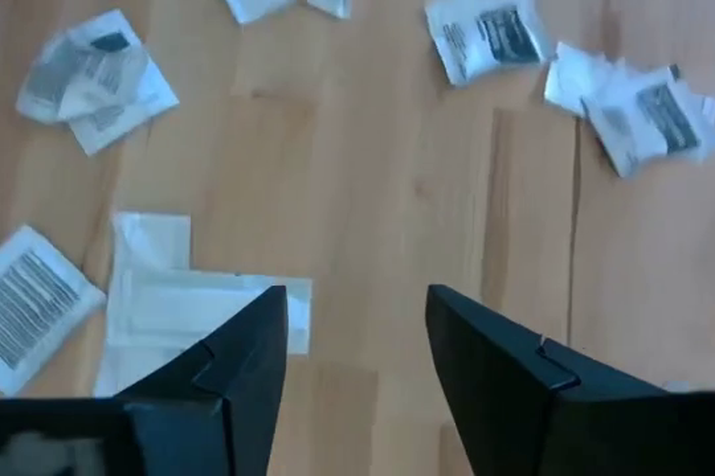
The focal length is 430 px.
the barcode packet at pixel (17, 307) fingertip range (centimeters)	16.7
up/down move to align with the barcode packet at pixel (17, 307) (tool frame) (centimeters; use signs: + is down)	4.0
